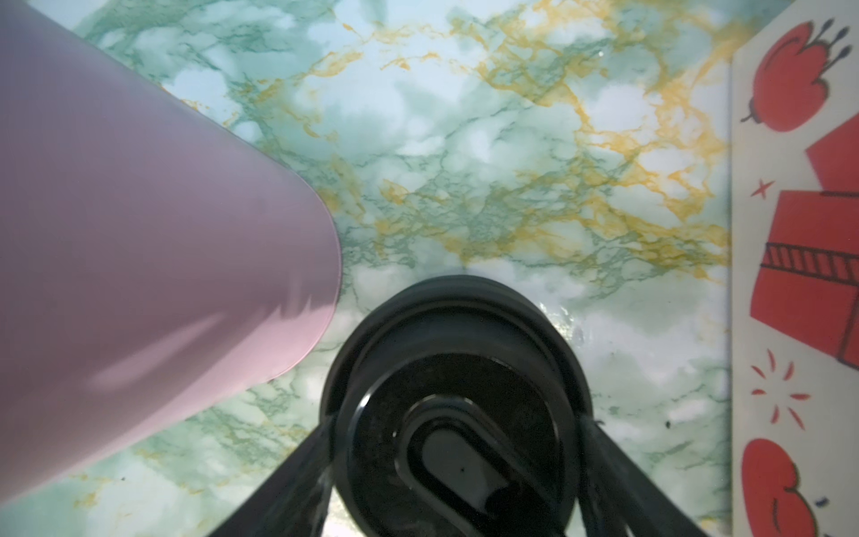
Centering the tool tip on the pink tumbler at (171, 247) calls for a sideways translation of 2.2 inches left.
